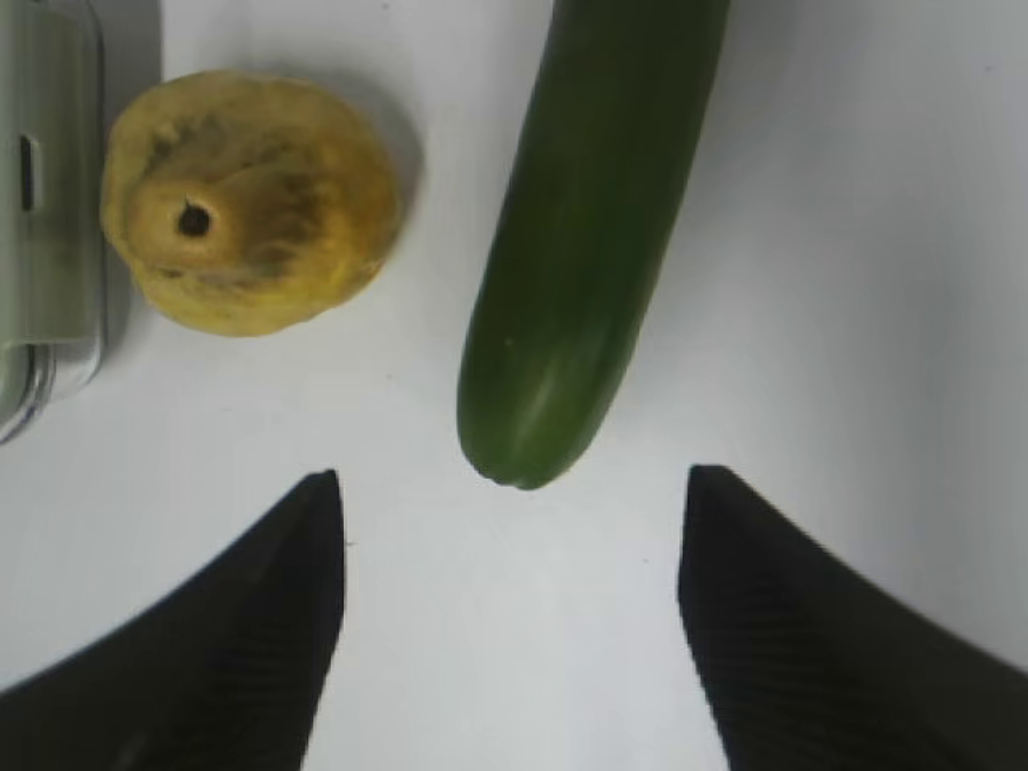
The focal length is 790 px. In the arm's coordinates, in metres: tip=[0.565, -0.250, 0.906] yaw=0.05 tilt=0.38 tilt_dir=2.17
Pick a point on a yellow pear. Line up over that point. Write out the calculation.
Yellow pear: pixel (251, 191)
Going straight down, the gripper lands at: (563, 431)
Error right in the picture ≈ -0.059 m
Error up in the picture ≈ 0.054 m
Picture right, in the arm's axes = (cos(yaw), sin(yaw)) = (cos(0.05), sin(0.05)) = (0.999, 0.050)
Picture up, in the arm's axes = (-sin(yaw), cos(yaw)) = (-0.050, 0.999)
Move = error right × picture right + error up × picture up = -0.059 × (0.999, 0.050) + 0.054 × (-0.050, 0.999) = (-0.062, 0.051) m
Goal = tip + move = (0.565, -0.250) + (-0.062, 0.051) = (0.503, -0.199) m
Length of the move = √((-0.062)² + 0.051²) = 0.080 m
Lined up already (within 0.02 m)? 0.080 ≥ 0.02, so no
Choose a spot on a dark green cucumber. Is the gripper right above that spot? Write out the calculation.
Dark green cucumber: pixel (627, 76)
Going straight down, the gripper lands at: (563, 431)
Error right in the picture ≈ 0.013 m
Error up in the picture ≈ 0.082 m
Picture right, in the arm's axes = (cos(yaw), sin(yaw)) = (cos(0.05), sin(0.05)) = (0.999, 0.050)
Picture up, in the arm's axes = (-sin(yaw), cos(yaw)) = (-0.050, 0.999)
Move = error right × picture right + error up × picture up = 0.013 × (0.999, 0.050) + 0.082 × (-0.050, 0.999) = (0.009, 0.083) m
Goal = tip + move = (0.565, -0.250) + (0.009, 0.083) = (0.574, -0.167) m
Length of the move = √(0.009² + 0.083²) = 0.083 m
Lined up (within 0.02 m)? 0.083 ≥ 0.02, so no
